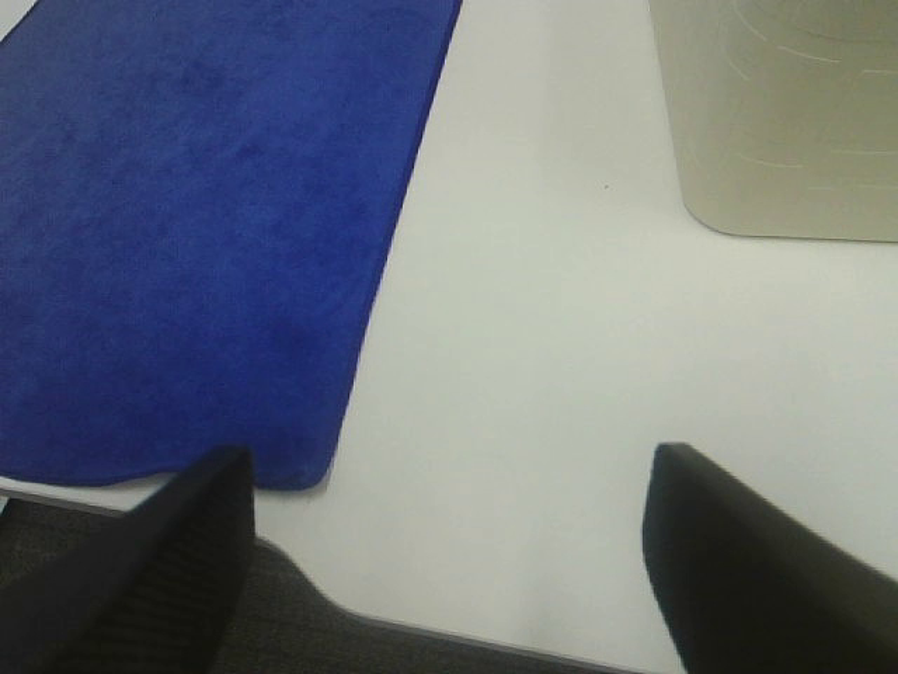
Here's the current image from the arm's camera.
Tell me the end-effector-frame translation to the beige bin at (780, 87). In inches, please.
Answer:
right by 6.1, then up by 2.1, then forward by 9.1
